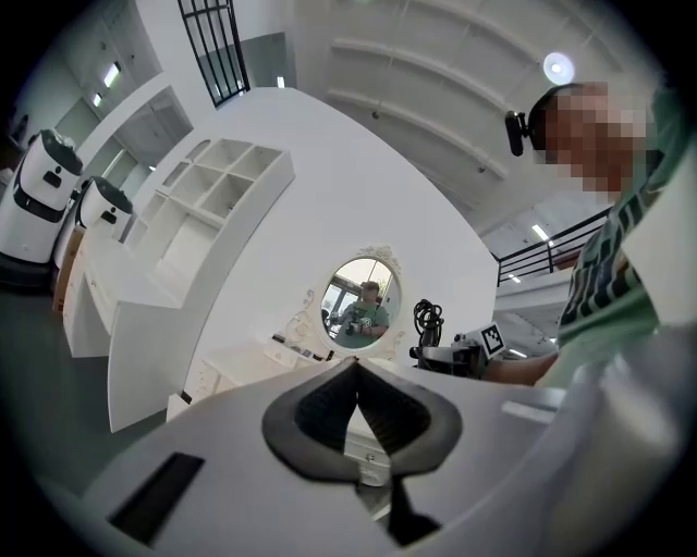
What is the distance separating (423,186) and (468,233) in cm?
58.8

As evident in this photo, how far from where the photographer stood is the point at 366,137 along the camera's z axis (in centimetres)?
138.8

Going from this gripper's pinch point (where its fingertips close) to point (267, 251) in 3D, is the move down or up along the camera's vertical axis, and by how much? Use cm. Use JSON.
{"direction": "up", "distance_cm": 21.5}

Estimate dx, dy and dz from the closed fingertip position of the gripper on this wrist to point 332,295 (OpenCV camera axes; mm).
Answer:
(-117, 59, 862)

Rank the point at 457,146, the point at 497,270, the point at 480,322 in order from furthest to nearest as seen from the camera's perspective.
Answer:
the point at 457,146
the point at 497,270
the point at 480,322

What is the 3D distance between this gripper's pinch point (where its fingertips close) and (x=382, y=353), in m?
0.91

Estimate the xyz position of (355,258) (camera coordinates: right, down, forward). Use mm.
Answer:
(28, -114, 1019)

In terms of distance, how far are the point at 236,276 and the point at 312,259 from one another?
0.51m

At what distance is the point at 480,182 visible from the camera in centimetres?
410.5

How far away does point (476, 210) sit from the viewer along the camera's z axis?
4881mm

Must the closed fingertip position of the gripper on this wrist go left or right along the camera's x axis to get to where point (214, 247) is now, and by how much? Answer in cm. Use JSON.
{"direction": "left", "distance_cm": 74.6}

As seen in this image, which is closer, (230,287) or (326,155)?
(230,287)

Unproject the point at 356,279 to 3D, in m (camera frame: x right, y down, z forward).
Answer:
(0.035, 0.015, 1.022)

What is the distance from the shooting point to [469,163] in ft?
12.43

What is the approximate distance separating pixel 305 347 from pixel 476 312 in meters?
1.26

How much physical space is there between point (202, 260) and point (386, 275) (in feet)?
3.54

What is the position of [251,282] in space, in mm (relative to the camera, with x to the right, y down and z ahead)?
(-626, 36, 937)

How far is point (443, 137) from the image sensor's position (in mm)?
3504

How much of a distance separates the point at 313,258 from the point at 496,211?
5.96m

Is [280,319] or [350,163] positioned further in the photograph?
[350,163]

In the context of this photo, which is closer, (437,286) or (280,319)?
(280,319)

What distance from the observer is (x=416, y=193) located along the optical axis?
4.174 feet

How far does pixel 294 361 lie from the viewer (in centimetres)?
73.9

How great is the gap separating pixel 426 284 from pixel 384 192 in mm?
790

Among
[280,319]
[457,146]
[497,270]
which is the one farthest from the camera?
[457,146]

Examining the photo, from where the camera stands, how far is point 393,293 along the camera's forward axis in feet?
3.40

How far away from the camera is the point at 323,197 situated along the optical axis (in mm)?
1136
